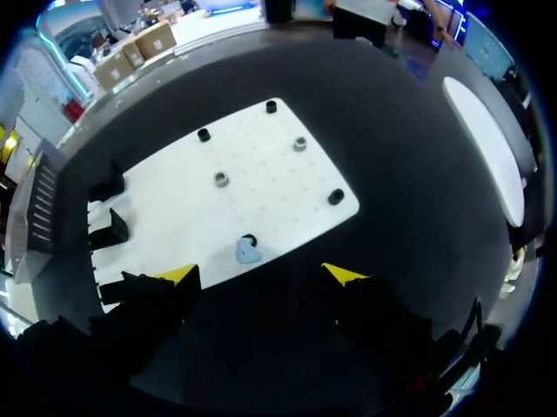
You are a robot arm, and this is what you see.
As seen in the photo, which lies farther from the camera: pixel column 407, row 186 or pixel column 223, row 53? pixel column 223, row 53
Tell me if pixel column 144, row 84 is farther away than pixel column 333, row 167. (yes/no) yes
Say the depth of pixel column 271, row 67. approximately 9.4 inches
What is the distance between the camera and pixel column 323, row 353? approximately 4.4 inches
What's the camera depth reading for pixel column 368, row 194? approximately 6.2 inches
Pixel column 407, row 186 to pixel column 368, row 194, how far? approximately 2.2 inches
